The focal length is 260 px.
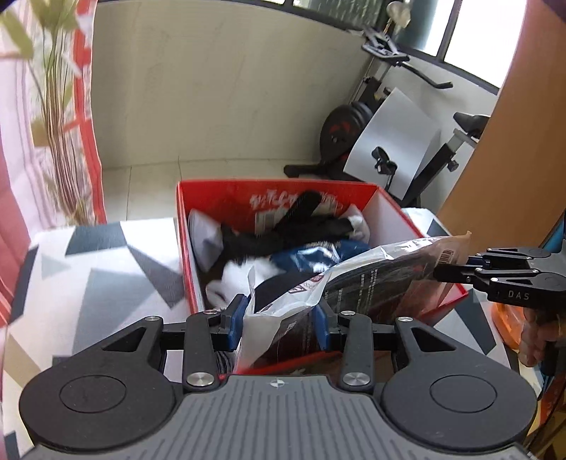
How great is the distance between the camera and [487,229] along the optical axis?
0.540m

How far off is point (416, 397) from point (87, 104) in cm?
75.1

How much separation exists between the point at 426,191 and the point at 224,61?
4.200 ft

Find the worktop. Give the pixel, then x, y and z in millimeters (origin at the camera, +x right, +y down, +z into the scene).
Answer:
(106, 269), at (-245, 43, 320)

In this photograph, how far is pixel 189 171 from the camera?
1.455 meters

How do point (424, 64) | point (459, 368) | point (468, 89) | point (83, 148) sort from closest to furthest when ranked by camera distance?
point (459, 368)
point (83, 148)
point (468, 89)
point (424, 64)

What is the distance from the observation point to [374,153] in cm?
104.3

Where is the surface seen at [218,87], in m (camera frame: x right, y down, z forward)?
(-0.330, -0.842, 1.273)

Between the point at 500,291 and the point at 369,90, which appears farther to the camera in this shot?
the point at 369,90

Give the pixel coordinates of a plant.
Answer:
(53, 106)

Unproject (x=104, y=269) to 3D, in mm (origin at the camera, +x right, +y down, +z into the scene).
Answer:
(-248, 44, 318)

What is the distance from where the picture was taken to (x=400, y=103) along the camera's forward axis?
3.639 ft

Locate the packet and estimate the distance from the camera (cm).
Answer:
(371, 272), 18.5 cm

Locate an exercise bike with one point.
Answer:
(357, 131)

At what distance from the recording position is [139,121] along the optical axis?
1.218 m

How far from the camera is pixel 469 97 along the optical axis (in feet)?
3.014

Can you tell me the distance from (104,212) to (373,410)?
884 millimetres

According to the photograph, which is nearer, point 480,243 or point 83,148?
point 83,148

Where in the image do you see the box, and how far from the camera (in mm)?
(396, 212), 370 mm

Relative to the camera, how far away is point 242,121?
1.482 metres

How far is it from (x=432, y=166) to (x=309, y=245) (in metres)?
0.969

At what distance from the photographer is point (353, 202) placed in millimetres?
407
